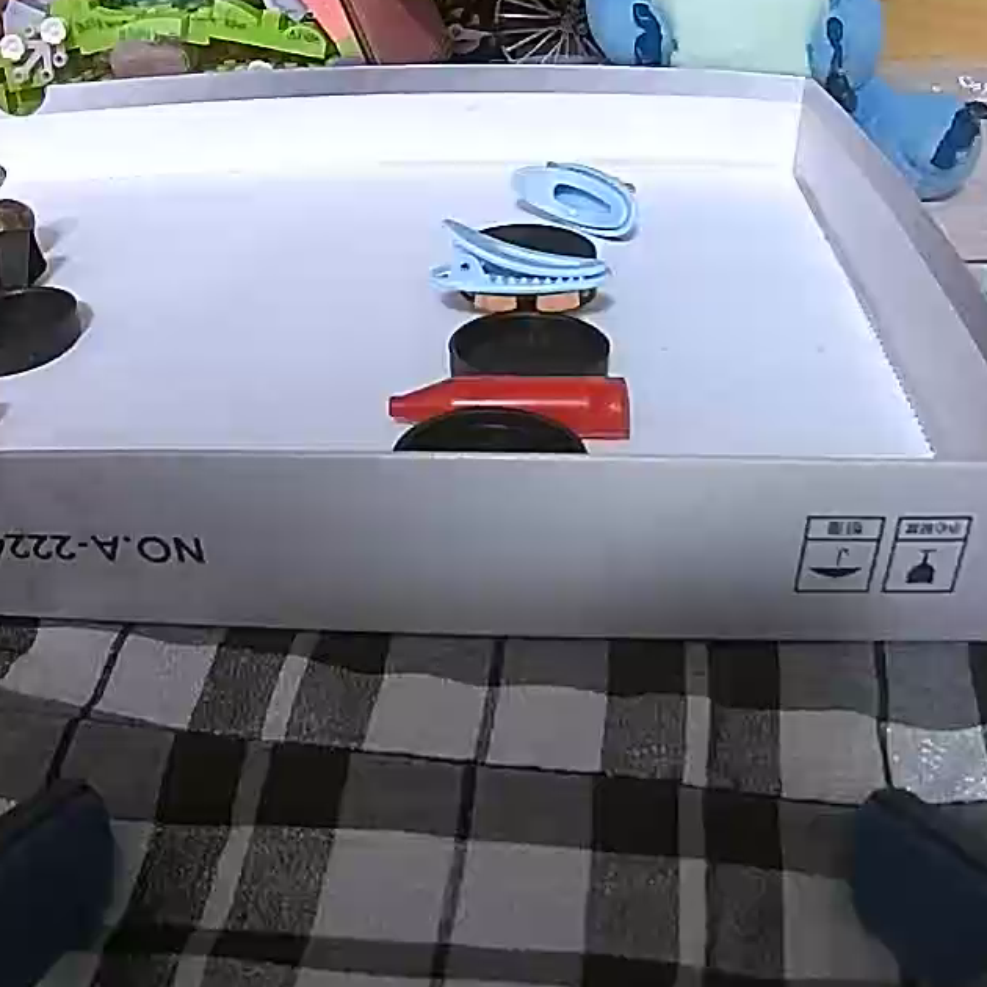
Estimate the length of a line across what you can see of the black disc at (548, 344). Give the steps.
Real span ≈ 3.3 cm
Edge pixels: (450, 343), (608, 346)
Span in pixels = √((608 − 450)² + (346 − 343)²) = 158 px
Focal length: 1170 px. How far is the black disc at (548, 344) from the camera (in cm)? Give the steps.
Depth = focal length × real span / span in pixels = 1170 × 3.3 / 158 = 24.4 cm
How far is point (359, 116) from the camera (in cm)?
34.4
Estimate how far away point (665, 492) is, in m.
0.16
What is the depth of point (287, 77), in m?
0.34
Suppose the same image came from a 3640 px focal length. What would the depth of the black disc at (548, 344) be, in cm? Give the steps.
Depth = focal length × real span / span in pixels = 3640 × 3.3 / 158 = 76.0 cm
